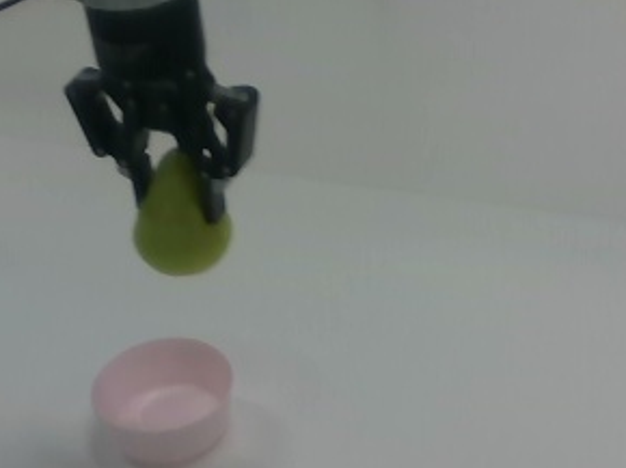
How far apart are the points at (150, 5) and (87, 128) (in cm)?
12.0
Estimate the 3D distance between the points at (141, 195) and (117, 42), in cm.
14.6
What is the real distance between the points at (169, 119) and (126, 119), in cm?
3.6
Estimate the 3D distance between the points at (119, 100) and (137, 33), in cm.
8.0
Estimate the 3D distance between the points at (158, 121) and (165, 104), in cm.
2.6
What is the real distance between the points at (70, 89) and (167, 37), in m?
0.109
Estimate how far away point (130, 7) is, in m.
0.817
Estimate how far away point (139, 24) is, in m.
0.816
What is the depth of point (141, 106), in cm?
88.4
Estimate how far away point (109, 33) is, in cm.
82.6
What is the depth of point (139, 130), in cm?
90.9
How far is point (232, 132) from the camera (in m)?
0.859
